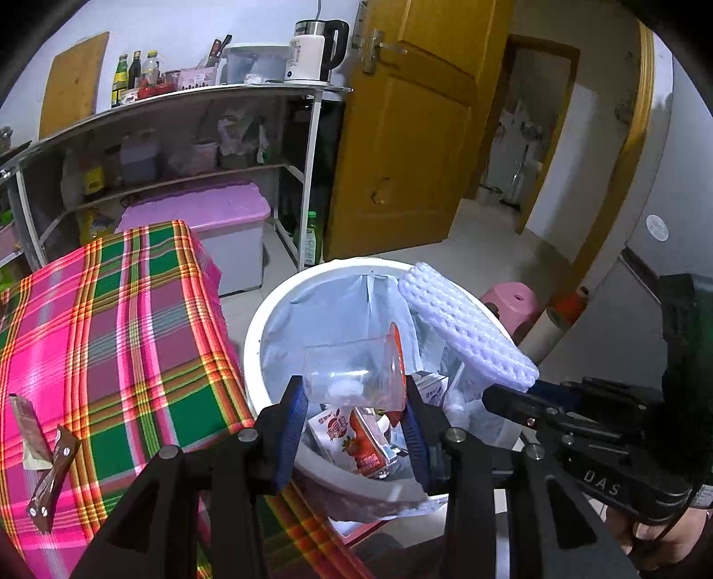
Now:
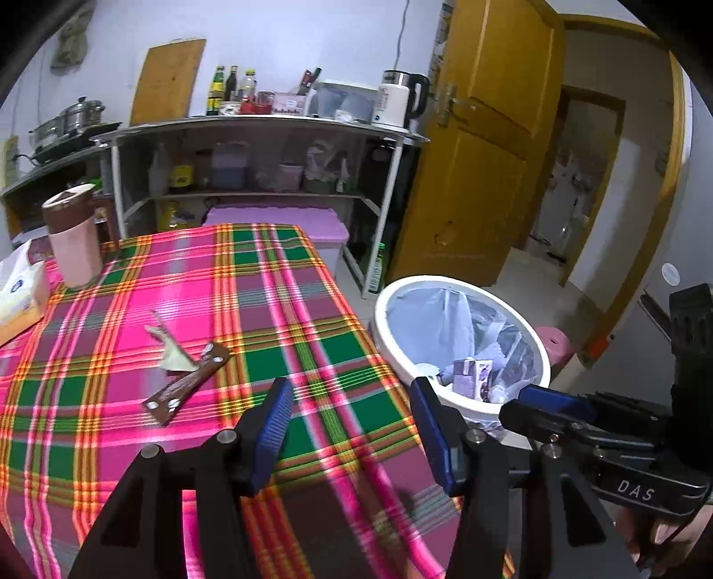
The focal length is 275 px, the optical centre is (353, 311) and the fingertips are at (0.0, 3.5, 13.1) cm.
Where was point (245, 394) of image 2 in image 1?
[96, 497]
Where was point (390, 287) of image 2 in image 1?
[283, 287]
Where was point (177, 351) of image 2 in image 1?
[34, 443]
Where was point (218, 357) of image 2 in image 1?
[66, 448]
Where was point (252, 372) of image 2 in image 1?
[98, 466]
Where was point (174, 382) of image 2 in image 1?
[39, 485]
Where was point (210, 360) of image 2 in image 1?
[60, 453]
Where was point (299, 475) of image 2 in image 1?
out of view
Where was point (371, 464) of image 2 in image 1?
out of view
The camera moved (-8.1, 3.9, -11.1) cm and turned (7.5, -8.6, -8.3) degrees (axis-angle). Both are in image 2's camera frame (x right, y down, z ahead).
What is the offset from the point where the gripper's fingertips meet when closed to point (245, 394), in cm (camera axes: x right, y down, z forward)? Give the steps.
Same point in image 1: (96, 497)
Lens distortion: too large to triangulate
Depth by eye: about 20.4 cm
Right of the camera: about -8.8 cm
Down from the camera: about 6.7 cm
Offset = (right, down, depth) - fingertips = (-8.8, 6.7, 20.4) - (0.0, 3.5, 13.1) = (-8.8, 3.2, 7.3) cm
Between the fingers? no
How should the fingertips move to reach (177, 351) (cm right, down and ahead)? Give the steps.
Same point in image 1: (34, 443)
Lens distortion: too large to triangulate
Depth by eye: about 19.8 cm
Right of the camera: about -15.1 cm
Down from the camera: about 3.4 cm
Offset = (right, down, depth) - fingertips = (-15.1, 3.4, 19.8) - (0.0, 3.5, 13.1) = (-15.1, -0.1, 6.7) cm
Between the fingers? no
